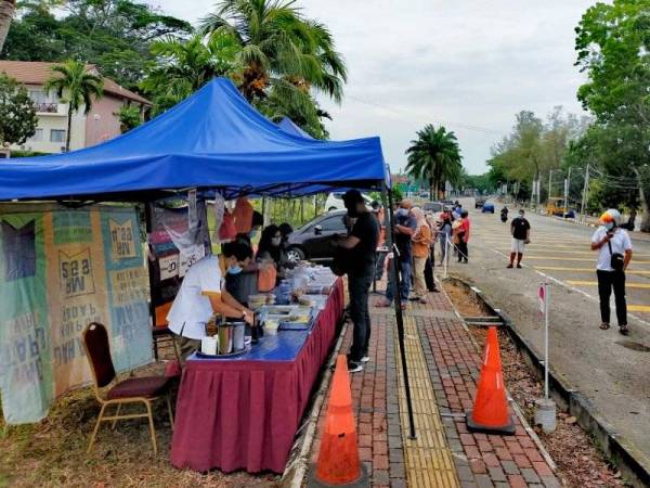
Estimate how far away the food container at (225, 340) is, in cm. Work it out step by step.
Opposite edges: (225, 322), (225, 354)
Physical size ≈ 25.1 cm
Size in pixels = 354 − 322 = 32 px
Focal length ≈ 540 px
Depth = focal length × physical size / size in pixels = 540 × 25.1 / 32 = 423.6 cm
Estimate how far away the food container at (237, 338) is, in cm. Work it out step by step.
Opposite edges: (238, 321), (239, 352)
Physical size ≈ 24.3 cm
Size in pixels = √((239 − 238)² + (352 − 321)²) = 31 px
Depth = focal length × physical size / size in pixels = 540 × 24.3 / 31 = 423.3 cm
